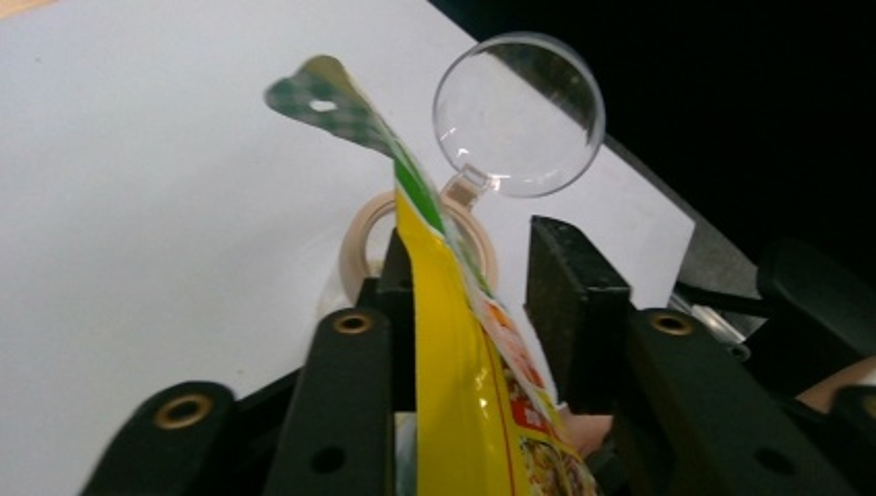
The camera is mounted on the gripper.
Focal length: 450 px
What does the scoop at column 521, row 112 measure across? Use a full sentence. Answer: The scoop at column 521, row 112 has a width of 7.7 centimetres.
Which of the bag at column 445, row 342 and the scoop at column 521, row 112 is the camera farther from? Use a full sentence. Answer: Out of the bag at column 445, row 342 and the scoop at column 521, row 112, the one further from the camera is the scoop.
